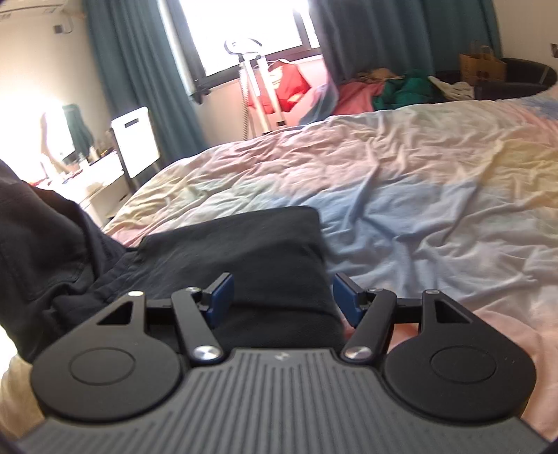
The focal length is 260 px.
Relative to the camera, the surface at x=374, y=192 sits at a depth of 1.2 ft.
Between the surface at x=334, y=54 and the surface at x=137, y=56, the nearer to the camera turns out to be the surface at x=334, y=54.
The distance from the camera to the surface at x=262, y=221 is 1.0 ft.
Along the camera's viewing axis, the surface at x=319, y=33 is 4.0 ft out.
